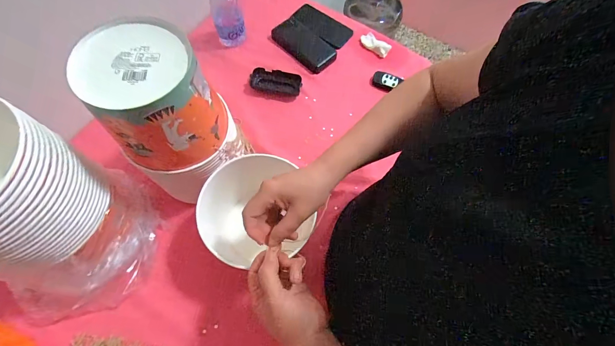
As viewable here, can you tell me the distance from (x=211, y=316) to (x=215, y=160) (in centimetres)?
25.4

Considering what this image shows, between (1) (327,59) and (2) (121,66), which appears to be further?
(1) (327,59)

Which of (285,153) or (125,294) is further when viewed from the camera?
(285,153)

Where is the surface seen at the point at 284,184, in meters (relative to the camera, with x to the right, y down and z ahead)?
(-0.027, 0.013, 0.338)

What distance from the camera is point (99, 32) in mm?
336

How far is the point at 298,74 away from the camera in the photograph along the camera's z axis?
64.6 centimetres

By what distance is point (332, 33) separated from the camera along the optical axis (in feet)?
2.272

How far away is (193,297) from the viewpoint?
0.498 meters

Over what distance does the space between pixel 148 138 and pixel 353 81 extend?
1.530 ft

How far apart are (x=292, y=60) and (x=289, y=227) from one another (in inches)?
18.25

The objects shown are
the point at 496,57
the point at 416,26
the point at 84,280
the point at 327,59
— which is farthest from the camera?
the point at 416,26

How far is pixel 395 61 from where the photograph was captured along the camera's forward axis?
0.705 m

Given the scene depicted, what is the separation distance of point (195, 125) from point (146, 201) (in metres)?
0.215

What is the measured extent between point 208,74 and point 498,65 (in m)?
0.528

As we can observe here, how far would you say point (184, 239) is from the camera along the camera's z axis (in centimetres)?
53.6

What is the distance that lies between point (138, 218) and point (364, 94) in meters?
0.512

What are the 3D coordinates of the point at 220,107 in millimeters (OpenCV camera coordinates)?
(-130, -98, 440)

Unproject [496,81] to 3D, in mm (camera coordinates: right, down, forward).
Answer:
(195, -95, 305)

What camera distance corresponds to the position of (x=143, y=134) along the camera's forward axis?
34.3cm

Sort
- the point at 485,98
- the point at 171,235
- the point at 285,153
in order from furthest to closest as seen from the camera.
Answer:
the point at 285,153
the point at 171,235
the point at 485,98

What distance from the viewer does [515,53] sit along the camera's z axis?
28.1cm

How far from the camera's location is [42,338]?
17.29 inches

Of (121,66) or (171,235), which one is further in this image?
(171,235)
